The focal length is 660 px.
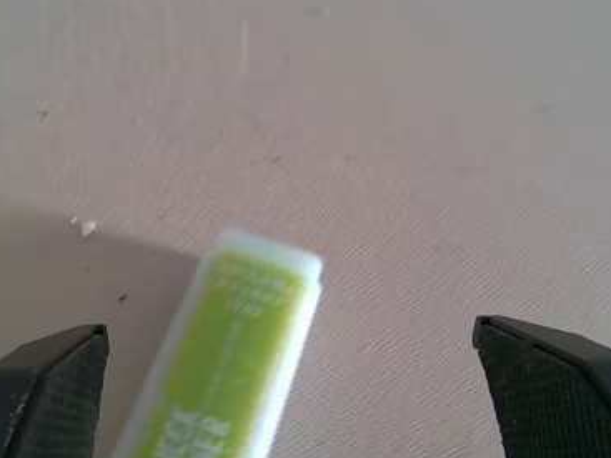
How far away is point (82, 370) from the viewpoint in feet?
0.287

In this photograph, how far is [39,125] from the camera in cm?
17.3

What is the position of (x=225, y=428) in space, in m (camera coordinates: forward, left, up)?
(0.122, 0.015, -0.038)

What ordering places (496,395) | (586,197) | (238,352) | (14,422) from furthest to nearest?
(586,197)
(238,352)
(496,395)
(14,422)

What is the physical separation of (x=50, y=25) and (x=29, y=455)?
0.542ft

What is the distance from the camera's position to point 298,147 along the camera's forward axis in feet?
0.604

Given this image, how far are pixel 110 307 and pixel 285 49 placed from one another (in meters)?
0.102

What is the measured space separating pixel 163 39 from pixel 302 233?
0.262 ft

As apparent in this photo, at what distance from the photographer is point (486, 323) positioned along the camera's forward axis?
0.337 feet

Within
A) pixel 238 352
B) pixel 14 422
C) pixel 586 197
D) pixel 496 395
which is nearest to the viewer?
pixel 14 422

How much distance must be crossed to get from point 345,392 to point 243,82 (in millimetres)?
98

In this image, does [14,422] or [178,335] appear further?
[178,335]

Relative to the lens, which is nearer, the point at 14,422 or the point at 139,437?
the point at 14,422

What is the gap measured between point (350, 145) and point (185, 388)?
89mm

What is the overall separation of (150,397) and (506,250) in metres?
0.100

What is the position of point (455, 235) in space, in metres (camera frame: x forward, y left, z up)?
(0.176, -0.038, -0.002)

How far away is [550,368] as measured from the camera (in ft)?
0.272

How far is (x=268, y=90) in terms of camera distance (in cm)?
19.5

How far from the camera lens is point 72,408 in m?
0.080

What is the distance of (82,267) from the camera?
15.0 cm

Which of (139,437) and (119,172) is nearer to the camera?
(139,437)

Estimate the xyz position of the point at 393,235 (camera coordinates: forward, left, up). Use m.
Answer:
(0.172, -0.022, -0.002)

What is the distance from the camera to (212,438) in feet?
0.397
